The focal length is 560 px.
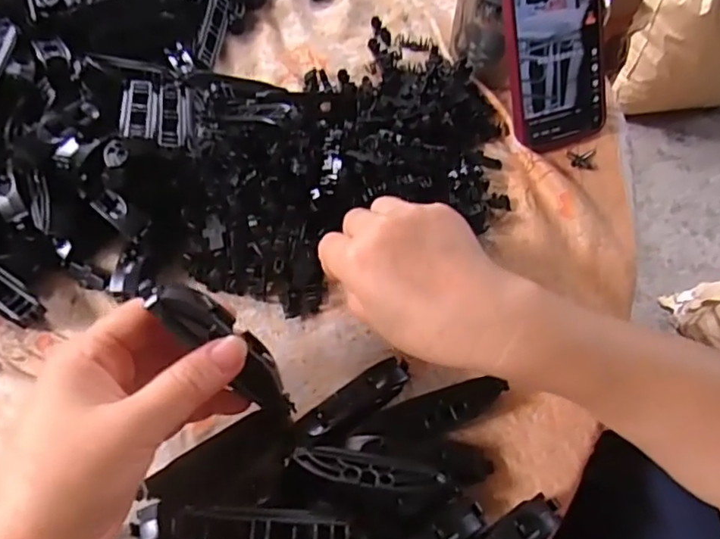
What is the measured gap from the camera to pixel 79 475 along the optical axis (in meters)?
0.203

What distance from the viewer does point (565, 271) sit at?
14.09 inches

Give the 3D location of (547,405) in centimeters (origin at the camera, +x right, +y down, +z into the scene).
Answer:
(10.6, 7.6, 31.4)

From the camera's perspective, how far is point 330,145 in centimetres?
36.5

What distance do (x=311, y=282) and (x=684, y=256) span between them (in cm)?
106.2

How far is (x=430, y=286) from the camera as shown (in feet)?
0.883

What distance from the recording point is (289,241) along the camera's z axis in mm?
349

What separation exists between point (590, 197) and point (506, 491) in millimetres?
216

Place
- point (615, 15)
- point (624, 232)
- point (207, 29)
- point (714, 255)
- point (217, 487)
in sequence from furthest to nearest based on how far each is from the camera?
point (714, 255) → point (615, 15) → point (207, 29) → point (624, 232) → point (217, 487)

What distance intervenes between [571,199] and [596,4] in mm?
143

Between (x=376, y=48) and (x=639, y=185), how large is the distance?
0.989m

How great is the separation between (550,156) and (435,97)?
99mm

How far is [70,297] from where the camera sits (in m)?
0.344

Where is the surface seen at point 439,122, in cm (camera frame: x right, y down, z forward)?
(5.9, -10.8, 40.9)

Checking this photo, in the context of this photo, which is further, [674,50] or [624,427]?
[674,50]

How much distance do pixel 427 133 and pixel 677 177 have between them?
1.060 metres

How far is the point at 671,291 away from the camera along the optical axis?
1.119 metres

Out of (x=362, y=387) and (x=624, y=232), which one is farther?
(x=624, y=232)

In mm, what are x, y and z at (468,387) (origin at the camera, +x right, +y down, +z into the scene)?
(58, 63, 301)

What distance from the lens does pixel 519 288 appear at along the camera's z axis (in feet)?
0.880

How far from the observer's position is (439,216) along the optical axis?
29.0 centimetres

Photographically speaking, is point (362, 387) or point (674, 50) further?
point (674, 50)

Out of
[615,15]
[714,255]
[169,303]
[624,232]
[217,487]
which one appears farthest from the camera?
[714,255]
